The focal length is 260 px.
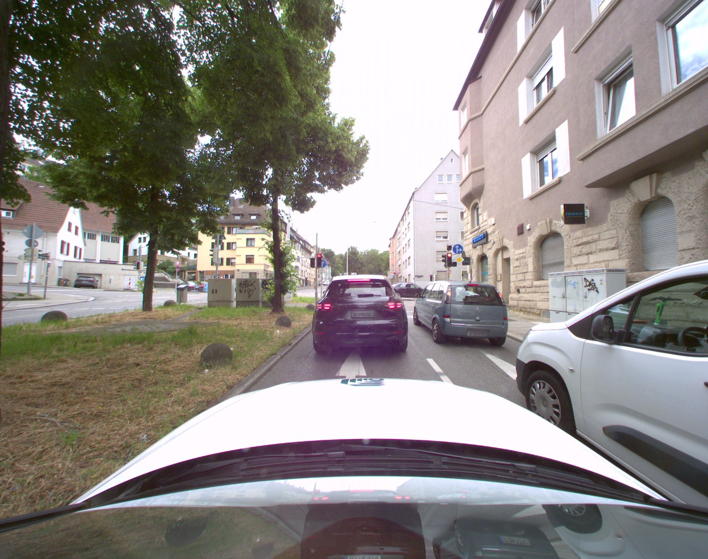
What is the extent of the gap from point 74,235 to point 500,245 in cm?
5055

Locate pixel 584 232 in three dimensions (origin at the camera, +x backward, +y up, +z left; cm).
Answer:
(-817, 139, -695)

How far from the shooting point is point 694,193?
214 inches

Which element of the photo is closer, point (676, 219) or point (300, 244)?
point (676, 219)

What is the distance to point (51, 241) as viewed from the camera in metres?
30.8

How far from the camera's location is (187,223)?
9463mm

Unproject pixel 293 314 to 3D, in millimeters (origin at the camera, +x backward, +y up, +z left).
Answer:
(-10178, -1388, 2529)

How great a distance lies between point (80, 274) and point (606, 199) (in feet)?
166

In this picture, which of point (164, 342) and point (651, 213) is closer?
point (164, 342)

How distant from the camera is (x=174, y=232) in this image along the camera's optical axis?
8.98 meters

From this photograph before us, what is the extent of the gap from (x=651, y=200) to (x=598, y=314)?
23.3 feet

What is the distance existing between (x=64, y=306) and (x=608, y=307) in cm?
2055

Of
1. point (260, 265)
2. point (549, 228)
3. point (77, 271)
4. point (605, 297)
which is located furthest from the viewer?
point (260, 265)

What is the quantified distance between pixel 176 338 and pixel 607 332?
6.43 m

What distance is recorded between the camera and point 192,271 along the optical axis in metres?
52.6

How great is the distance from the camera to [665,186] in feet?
19.5

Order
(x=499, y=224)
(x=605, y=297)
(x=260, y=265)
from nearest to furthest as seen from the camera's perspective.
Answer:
(x=605, y=297) < (x=499, y=224) < (x=260, y=265)

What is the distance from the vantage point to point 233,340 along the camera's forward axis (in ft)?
19.2

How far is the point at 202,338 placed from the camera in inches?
215

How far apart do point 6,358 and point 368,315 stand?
422cm

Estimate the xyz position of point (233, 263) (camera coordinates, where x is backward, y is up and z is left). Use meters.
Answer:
(-50.96, 2.71, 24.22)

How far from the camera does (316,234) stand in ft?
52.1

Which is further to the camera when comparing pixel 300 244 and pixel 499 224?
pixel 300 244
